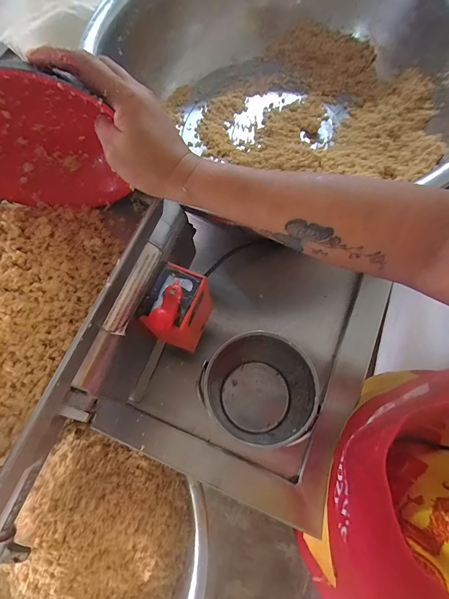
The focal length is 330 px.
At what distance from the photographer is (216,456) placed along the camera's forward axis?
48.8 cm

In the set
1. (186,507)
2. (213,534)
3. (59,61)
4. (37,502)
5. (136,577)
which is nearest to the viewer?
(59,61)

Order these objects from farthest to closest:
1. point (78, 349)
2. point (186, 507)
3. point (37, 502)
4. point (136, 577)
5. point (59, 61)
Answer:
point (186, 507)
point (136, 577)
point (37, 502)
point (78, 349)
point (59, 61)

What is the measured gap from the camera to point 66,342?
0.295m

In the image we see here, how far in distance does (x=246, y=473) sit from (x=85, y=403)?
24.8cm

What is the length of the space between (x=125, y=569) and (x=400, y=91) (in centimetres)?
105.5

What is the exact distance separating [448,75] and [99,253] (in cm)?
68.7

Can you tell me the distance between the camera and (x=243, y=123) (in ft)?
2.378

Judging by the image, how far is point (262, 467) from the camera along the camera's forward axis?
0.482 m

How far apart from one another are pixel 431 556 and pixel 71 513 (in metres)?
0.543

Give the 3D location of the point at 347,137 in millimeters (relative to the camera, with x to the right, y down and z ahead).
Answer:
(253, -334, 686)

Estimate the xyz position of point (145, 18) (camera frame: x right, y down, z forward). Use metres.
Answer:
(-0.152, -0.539, 0.639)

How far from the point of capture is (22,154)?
1.114 feet

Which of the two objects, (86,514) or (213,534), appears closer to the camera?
(86,514)

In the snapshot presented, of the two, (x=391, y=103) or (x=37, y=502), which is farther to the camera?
(x=391, y=103)

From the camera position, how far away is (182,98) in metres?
0.737

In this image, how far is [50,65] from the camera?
0.804 ft

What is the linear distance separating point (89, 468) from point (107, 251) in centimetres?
48.2

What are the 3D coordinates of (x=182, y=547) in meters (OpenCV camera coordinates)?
(-0.086, 0.510, 0.686)

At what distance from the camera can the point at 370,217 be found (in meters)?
0.260

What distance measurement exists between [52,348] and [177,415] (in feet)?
0.929

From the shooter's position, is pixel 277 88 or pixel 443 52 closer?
pixel 443 52

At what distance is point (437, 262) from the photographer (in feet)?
0.857
